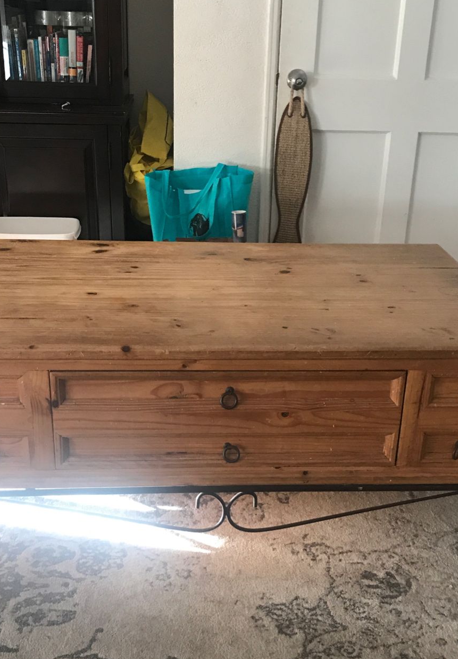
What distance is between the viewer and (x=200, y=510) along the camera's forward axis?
205 cm

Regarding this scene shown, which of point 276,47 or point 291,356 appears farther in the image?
point 276,47

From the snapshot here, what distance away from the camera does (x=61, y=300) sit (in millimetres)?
1795

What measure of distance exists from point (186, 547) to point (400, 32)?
6.15ft

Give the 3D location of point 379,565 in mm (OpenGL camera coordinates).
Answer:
(340, -534, -1856)

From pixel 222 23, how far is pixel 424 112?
2.44 ft

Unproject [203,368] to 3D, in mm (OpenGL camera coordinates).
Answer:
(-49, -75, -1601)

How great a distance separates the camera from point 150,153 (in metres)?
3.29

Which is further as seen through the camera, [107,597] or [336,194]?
[336,194]

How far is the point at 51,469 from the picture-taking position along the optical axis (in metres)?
1.66

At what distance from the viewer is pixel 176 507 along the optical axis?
2077 millimetres

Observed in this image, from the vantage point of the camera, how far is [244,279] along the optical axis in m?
1.98

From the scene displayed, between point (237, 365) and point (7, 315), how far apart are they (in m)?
0.48

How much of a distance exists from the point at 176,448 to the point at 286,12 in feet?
5.66

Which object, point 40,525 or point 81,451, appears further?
point 40,525

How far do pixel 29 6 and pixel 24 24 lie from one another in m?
0.07

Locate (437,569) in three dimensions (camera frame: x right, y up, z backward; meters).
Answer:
(0.47, -0.54, -1.85)

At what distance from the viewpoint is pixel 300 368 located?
5.32ft

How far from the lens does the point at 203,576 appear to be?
1.79 m

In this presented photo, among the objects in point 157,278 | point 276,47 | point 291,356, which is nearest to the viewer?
point 291,356

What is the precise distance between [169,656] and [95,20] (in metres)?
2.45

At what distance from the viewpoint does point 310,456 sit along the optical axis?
1.70m

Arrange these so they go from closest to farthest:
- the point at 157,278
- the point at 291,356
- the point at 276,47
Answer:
1. the point at 291,356
2. the point at 157,278
3. the point at 276,47
